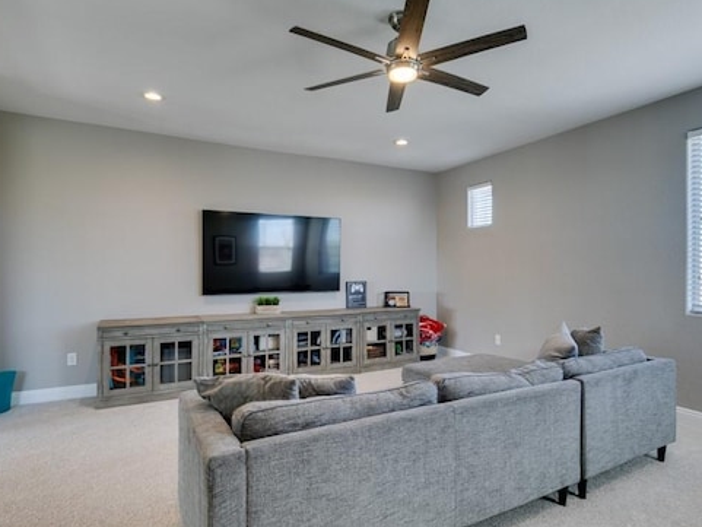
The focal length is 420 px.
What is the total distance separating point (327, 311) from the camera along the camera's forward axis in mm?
5265

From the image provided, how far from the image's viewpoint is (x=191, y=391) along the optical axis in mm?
2173

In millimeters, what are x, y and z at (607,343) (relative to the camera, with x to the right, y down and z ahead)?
(2499, 778, 3929)

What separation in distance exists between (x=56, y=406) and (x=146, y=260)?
158 cm

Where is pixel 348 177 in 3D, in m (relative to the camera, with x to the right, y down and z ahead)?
(-0.03, -1.18, 5.74)

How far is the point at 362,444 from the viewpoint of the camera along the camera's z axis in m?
1.64

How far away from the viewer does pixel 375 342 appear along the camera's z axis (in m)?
5.41

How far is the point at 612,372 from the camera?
7.92 feet

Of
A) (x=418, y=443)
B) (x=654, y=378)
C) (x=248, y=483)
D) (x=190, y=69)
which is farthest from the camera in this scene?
(x=190, y=69)

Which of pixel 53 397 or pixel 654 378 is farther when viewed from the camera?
pixel 53 397

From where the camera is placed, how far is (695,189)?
10.9ft

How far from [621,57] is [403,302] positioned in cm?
378

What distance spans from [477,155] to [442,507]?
4.51 m

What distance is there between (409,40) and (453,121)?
217 centimetres

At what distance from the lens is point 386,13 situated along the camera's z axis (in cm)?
235

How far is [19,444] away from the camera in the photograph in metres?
3.27

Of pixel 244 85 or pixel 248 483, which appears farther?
pixel 244 85

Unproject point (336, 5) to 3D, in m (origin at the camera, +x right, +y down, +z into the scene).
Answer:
(-0.08, -1.42, 2.29)

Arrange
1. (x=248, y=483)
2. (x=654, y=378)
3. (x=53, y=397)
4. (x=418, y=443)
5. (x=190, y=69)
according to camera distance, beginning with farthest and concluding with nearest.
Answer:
1. (x=53, y=397)
2. (x=190, y=69)
3. (x=654, y=378)
4. (x=418, y=443)
5. (x=248, y=483)

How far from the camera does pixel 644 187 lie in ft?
12.0

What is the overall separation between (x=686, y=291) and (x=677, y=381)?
776mm

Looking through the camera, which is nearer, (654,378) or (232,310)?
(654,378)

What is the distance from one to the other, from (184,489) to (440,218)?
16.9ft
